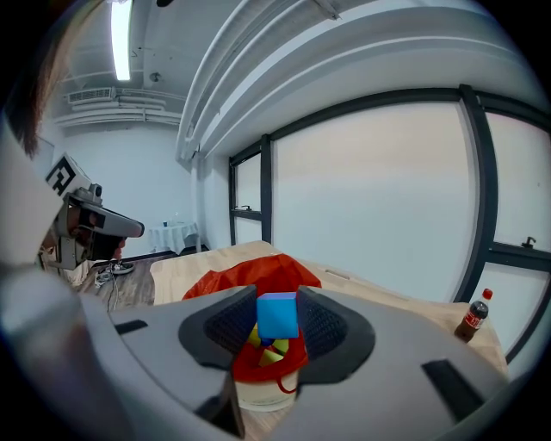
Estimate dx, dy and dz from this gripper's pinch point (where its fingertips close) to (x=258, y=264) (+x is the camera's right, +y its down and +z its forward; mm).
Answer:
(-25, 21, 112)

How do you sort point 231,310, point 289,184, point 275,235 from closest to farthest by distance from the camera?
1. point 231,310
2. point 289,184
3. point 275,235

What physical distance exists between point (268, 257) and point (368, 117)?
1.042m

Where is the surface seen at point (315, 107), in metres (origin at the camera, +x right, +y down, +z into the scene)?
(0.287, -0.858, 0.761)

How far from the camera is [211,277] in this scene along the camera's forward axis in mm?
184

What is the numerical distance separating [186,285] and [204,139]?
7.196ft

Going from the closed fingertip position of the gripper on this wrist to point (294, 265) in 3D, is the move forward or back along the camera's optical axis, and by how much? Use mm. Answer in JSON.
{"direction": "forward", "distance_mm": 73}

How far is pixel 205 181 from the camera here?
2246 mm

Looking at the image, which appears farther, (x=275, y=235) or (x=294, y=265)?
(x=275, y=235)

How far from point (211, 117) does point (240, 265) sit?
158.8cm

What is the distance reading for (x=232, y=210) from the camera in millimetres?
2044

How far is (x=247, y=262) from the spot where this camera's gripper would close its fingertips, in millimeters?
129

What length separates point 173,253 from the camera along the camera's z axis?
210.8 centimetres

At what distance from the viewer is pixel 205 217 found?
8.035 feet

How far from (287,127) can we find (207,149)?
1607 millimetres

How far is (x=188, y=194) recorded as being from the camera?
2338mm

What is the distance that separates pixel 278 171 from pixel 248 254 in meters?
0.891

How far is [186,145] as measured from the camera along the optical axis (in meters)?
1.675

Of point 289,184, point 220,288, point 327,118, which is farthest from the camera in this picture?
point 289,184

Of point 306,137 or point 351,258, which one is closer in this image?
point 351,258

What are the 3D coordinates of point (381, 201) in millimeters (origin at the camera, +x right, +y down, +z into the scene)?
(631, -129, 655)

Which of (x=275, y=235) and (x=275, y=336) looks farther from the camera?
(x=275, y=235)

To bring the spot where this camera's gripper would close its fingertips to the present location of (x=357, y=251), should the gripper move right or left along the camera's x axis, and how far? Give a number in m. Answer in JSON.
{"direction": "right", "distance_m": 0.558}

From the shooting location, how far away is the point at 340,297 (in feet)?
0.259

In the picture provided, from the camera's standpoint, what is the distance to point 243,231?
6.305ft

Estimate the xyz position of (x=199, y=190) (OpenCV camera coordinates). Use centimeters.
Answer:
(-156.4, -63.9, 236.2)

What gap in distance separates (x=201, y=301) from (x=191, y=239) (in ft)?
9.364
